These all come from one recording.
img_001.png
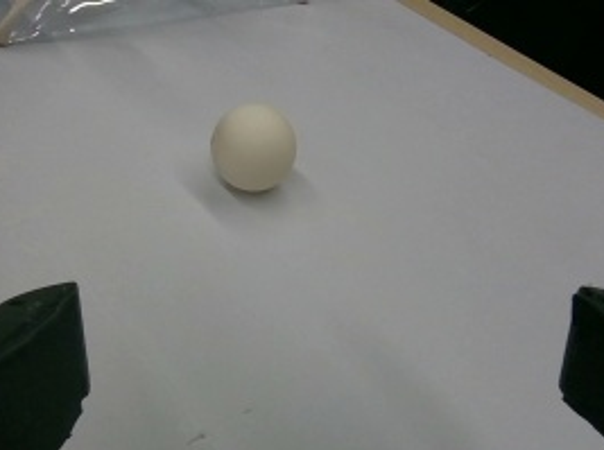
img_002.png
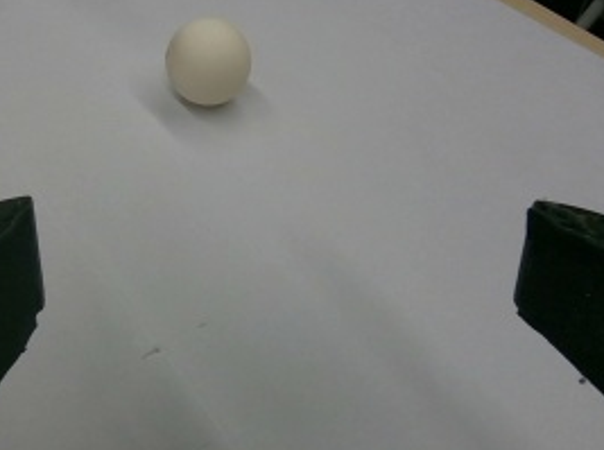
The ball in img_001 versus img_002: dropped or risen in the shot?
dropped
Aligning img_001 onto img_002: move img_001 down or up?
up
